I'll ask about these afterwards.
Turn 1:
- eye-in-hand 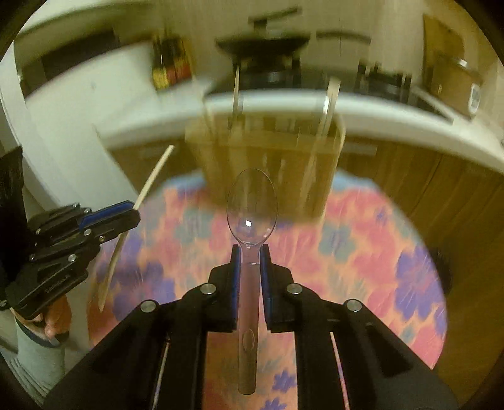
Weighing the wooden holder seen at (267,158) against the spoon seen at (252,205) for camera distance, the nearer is the spoon.
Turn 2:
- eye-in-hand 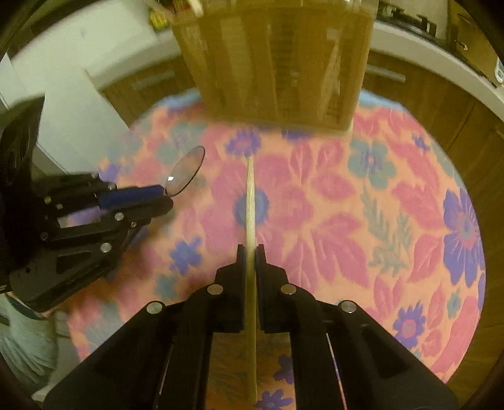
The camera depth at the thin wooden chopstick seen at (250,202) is one hundred fifty-six millimetres.
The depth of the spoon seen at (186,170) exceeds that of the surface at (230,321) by eighty-nine millimetres.
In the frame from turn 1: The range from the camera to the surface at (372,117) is two hundred ninety-six millimetres.
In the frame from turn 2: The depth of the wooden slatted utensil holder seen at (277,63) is one hundred thirty-five millimetres.
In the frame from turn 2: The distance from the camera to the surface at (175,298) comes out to one hundred forty-five millimetres.
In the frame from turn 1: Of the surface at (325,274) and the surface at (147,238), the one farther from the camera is the surface at (147,238).
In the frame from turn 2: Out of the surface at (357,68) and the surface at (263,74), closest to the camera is the surface at (357,68).
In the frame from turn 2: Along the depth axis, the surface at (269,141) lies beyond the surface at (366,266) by sixty-eight millimetres.
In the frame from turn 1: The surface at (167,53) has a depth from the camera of five hundred seventy-one millimetres.
